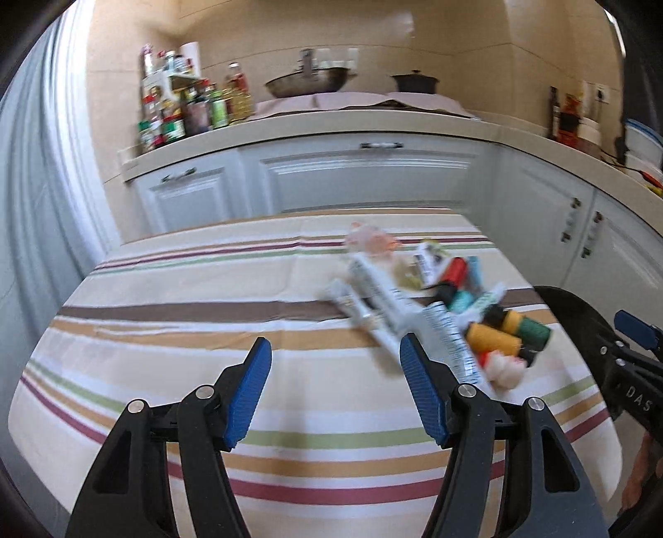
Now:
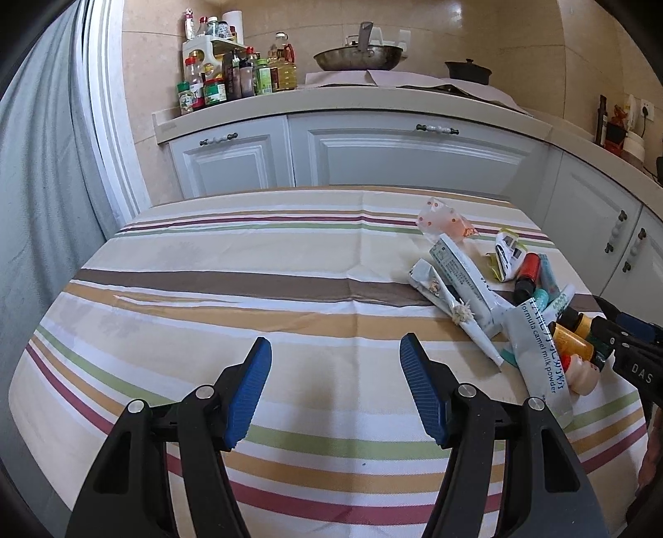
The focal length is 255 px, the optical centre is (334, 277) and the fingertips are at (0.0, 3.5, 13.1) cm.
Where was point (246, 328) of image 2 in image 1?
[197, 348]
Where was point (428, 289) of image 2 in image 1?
[343, 303]
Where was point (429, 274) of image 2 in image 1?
[342, 291]
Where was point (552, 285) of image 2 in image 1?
[477, 285]
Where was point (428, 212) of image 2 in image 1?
[351, 232]
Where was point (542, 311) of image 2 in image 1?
[460, 312]
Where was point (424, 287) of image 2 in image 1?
[340, 302]
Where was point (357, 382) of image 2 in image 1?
[290, 387]
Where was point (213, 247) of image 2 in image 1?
[172, 281]
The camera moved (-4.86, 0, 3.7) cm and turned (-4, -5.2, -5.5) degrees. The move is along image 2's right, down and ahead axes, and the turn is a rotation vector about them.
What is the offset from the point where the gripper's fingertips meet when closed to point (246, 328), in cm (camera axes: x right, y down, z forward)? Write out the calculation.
In image 1: (197, 348)
Lens distortion: too large to triangulate
Depth ≈ 18.9 cm
Right of the camera ≈ -6.9 cm
Down from the camera ≈ 4.0 cm
Offset = (right, down, depth) − fingertips = (-6.9, 4.0, 18.9) − (0.0, 3.5, 13.1) = (-6.9, 0.5, 5.8) cm
If I closed now, would that point be between the fingertips? no
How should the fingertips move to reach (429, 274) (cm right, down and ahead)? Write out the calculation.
In image 1: (342, 291)
Lens distortion: too large to triangulate
Depth ≈ 20.0 cm
Right of the camera ≈ 7.8 cm
Down from the camera ≈ -0.3 cm
Offset = (right, down, depth) − fingertips = (7.8, -0.3, 20.0) − (0.0, 3.5, 13.1) = (7.8, -3.8, 6.9) cm
If I closed now, would that point be between the fingertips? no
